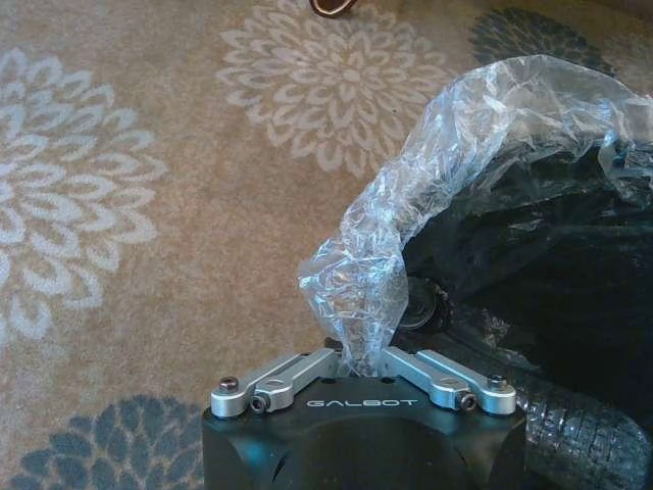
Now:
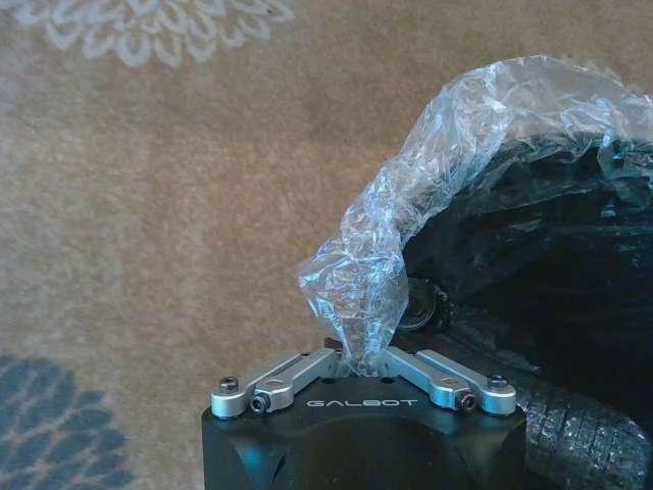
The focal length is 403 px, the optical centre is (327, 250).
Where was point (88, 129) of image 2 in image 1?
[285, 218]
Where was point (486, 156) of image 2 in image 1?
moved
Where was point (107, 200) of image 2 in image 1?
[291, 284]
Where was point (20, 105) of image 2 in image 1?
[238, 187]
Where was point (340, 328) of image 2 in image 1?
moved
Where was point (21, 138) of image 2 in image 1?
[235, 215]
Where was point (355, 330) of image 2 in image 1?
moved
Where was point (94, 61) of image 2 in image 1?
[297, 160]
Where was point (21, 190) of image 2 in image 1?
[228, 260]
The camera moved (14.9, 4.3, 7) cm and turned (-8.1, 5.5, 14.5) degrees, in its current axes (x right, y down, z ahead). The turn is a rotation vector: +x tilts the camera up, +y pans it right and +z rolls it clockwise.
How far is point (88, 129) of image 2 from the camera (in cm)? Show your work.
Same point in image 1: (285, 218)
Lens distortion: small
Corrected for the turn = (285, 218) rotated by (8.1, -5.5, -14.5) degrees = (230, 176)
Shift in x = 230 - 88 = 142 px
Pixels from centre = 230 - 327 = -97 px
Depth = (focal length · move right - pixels from centre · move ahead) / shift = (403 · 14.9 - (-97) · 7) / 142 = (6004.7 - (-679)) / 142 = 6683.7 / 142 = 47.1 cm
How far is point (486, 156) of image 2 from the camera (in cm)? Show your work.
Same point in image 1: it moved, so can't triangulate
Depth by eye ≈ 17.4 cm
